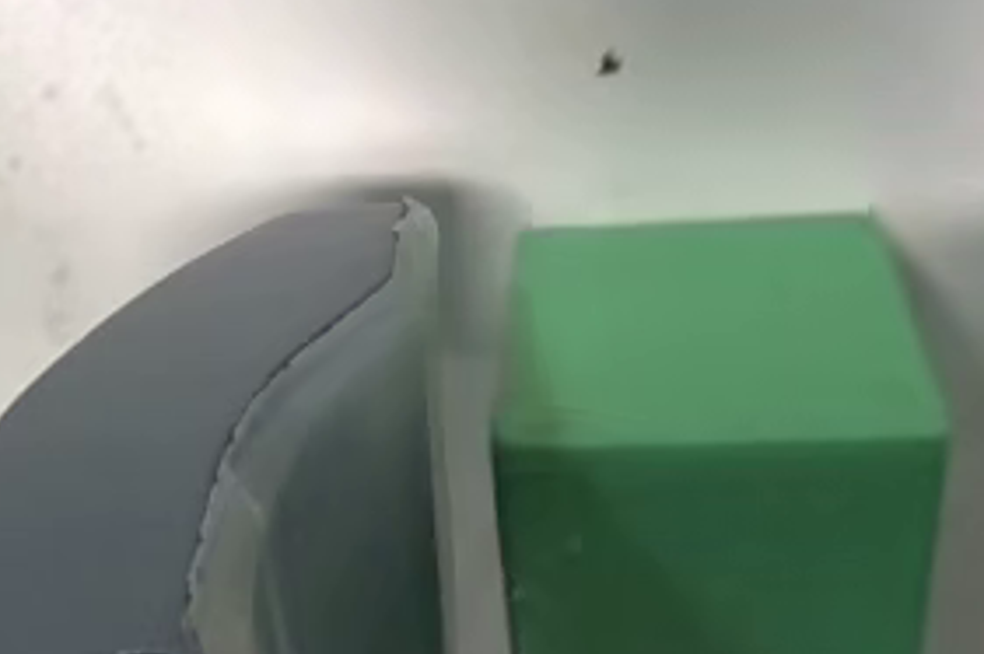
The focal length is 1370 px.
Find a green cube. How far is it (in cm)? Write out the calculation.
Location: (719, 438)
Edge pixels: (495, 480), (940, 480)
Apparent size = 940 - 495 = 445 px
Physical size ≈ 3.8 cm
Depth = focal length · physical size / apparent size = 1370 · 3.8 / 445 = 11.7 cm
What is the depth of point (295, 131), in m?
0.150
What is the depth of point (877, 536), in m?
0.119
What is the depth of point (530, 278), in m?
0.140
